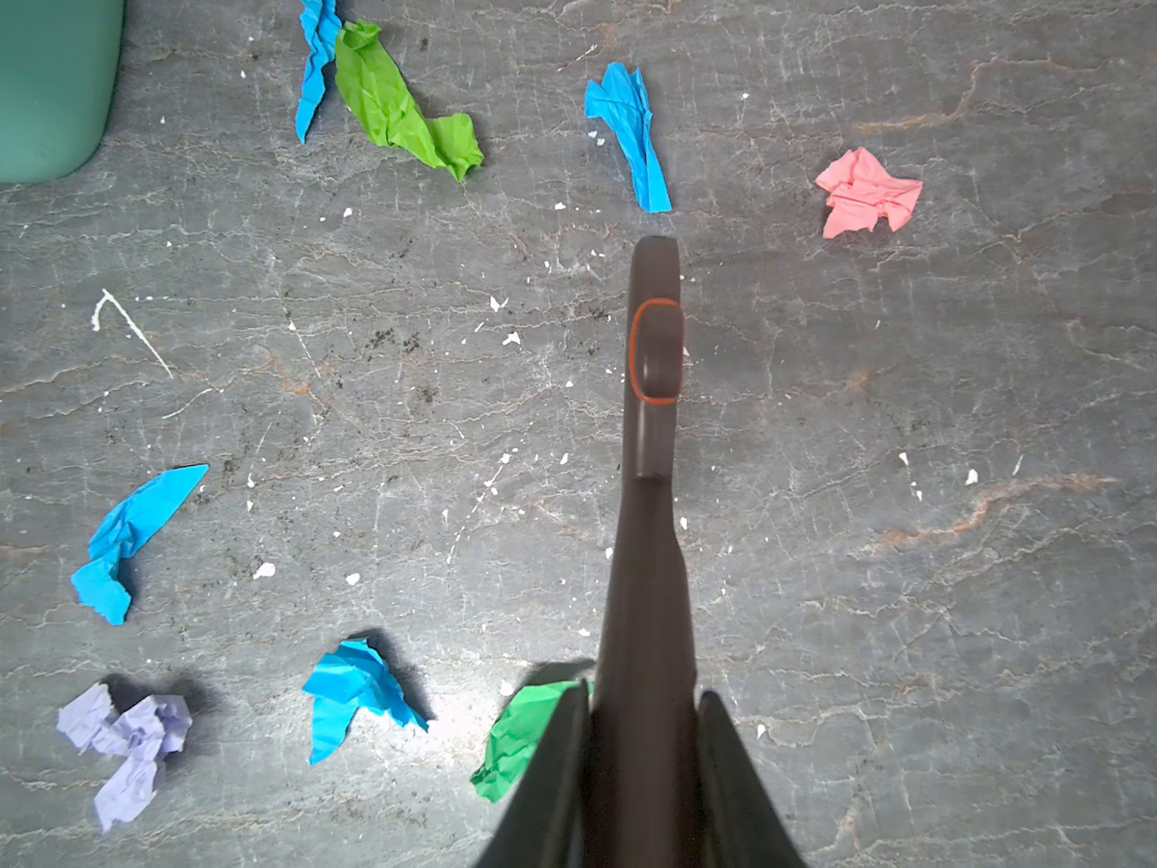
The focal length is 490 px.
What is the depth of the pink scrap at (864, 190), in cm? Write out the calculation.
Real span ~ 6.6 cm
Edge pixels: (828, 195), (922, 183)
Span in pixels = sqrt((922 - 828)**2 + (195 - 183)**2) = 95 px
Depth = focal length * real span / span in pixels = 490 * 6.6 / 95 = 34.0 cm
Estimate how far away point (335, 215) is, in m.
0.317
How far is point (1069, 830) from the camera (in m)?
0.300
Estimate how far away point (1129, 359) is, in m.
0.334
